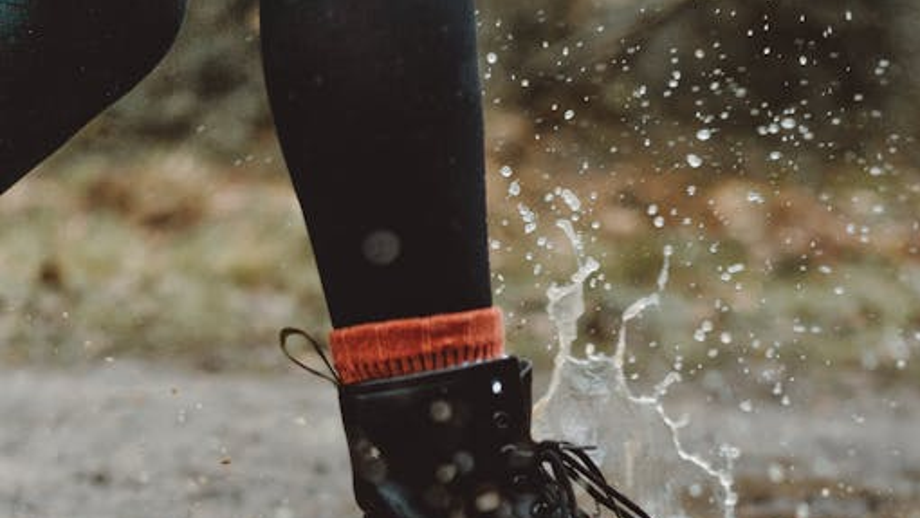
Question: From the orange sock at pixel <415, 345>, how far is the boot laces at pixel <565, 500>? Answer in a sentence.
Answer: Between the orange sock at pixel <415, 345> and the boot laces at pixel <565, 500>, the distance is 0.14 m.

